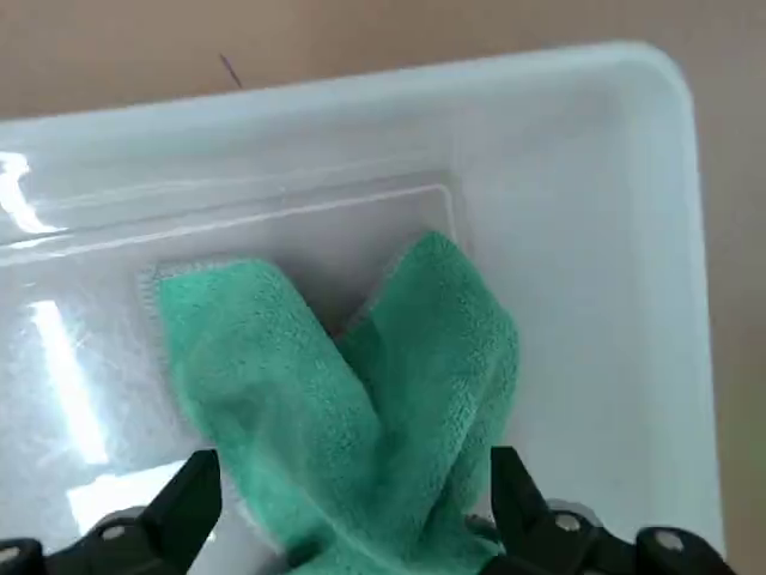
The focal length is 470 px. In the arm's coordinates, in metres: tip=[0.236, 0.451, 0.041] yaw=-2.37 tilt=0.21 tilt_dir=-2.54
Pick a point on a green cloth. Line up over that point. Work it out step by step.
Green cloth: pixel (348, 394)
Where the gripper would land: (359, 451)
Error right in the picture ~ -0.003 m
Error up in the picture ~ 0.021 m
Picture right, in the arm's axes = (cos(yaw), sin(yaw)) = (cos(-2.37), sin(-2.37)) = (-0.717, -0.697)
Picture up, in the arm's axes = (-sin(yaw), cos(yaw)) = (0.697, -0.717)
Move = error right * picture right + error up * picture up = -0.003 * (-0.717, -0.697) + 0.021 * (0.697, -0.717) = (0.017, -0.013) m
Target = tip + move = (0.236, 0.451) + (0.017, -0.013) = (0.253, 0.438) m
Distance to move = sqrt(0.017**2 + (-0.013)**2) = 0.021 m
Lined up to begin with (within 0.02 m)? 0.021 >= 0.02, so no
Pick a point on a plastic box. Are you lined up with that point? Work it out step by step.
Plastic box: pixel (621, 300)
Where the gripper would land: (359, 451)
Error right in the picture ~ 0.132 m
Error up in the picture ~ 0.039 m
Picture right, in the arm's axes = (cos(yaw), sin(yaw)) = (cos(-2.37), sin(-2.37)) = (-0.717, -0.697)
Picture up, in the arm's axes = (-sin(yaw), cos(yaw)) = (0.697, -0.717)
Move = error right * picture right + error up * picture up = 0.132 * (-0.717, -0.697) + 0.039 * (0.697, -0.717) = (-0.067, -0.120) m
Target = tip + move = (0.236, 0.451) + (-0.067, -0.120) = (0.169, 0.331) m
Distance to move = sqrt((-0.067)**2 + (-0.120)**2) = 0.137 m
Lined up (within 0.02 m)? 0.137 >= 0.02, so no
